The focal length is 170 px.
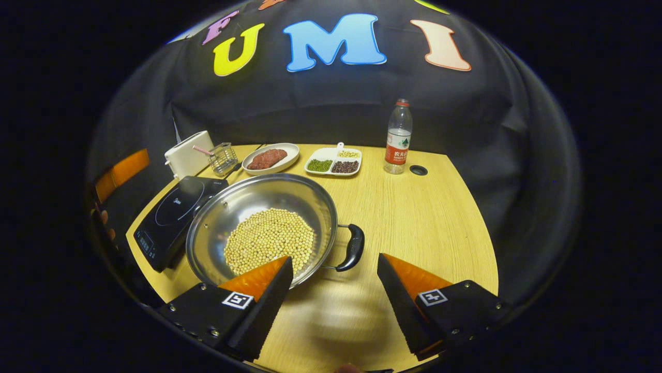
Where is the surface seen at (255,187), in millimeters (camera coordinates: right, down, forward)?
(-166, -8, 335)

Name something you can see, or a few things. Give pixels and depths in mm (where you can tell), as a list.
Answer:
- steel pot (248,202): 328 mm
- induction cooktop (170,217)

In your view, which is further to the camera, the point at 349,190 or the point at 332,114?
the point at 332,114

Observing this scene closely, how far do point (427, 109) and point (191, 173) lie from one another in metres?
0.912

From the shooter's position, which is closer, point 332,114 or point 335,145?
point 332,114

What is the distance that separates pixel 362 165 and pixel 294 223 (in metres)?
0.278

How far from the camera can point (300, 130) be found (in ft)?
1.952

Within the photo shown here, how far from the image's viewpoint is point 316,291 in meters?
0.201

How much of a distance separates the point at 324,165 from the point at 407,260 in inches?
13.72

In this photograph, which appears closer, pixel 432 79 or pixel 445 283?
pixel 445 283

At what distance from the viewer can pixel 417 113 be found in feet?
1.421

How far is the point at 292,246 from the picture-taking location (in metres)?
0.261

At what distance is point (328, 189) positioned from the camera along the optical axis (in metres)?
0.396

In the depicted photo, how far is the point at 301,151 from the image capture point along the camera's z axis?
0.585 metres

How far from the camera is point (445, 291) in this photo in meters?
0.063

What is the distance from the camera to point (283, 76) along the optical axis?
1.502 feet

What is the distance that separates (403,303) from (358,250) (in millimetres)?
110

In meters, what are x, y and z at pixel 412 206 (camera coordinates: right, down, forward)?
(0.171, 0.038, 0.325)
